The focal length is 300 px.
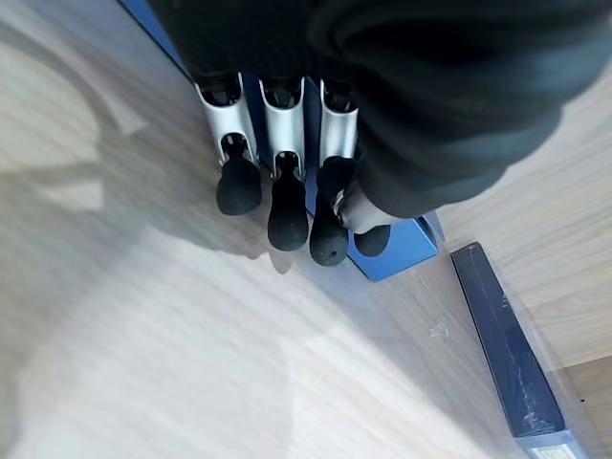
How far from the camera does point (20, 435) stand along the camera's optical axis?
53 mm

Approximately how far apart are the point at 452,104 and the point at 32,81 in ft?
0.366

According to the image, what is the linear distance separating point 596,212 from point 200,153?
0.446m

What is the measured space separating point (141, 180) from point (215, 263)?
0.117ft

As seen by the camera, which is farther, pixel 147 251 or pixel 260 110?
pixel 260 110

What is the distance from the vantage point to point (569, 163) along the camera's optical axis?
33.4 centimetres

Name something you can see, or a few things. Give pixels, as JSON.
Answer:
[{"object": "blue folder", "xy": [391, 252]}]

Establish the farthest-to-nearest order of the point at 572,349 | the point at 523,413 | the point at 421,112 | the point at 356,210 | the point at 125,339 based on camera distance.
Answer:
the point at 572,349
the point at 523,413
the point at 356,210
the point at 125,339
the point at 421,112

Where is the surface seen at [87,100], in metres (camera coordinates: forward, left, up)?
(0.096, 0.072, 0.047)

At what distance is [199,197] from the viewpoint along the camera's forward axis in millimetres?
113

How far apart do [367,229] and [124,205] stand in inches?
3.03

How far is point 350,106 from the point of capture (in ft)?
0.342

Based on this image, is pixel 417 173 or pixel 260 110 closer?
pixel 417 173

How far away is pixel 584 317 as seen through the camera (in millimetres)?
444

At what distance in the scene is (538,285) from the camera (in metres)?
0.434

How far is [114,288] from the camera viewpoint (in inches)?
3.00

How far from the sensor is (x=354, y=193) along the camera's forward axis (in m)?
0.089

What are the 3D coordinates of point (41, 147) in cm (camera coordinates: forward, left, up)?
(7.8, 7.1, 2.6)
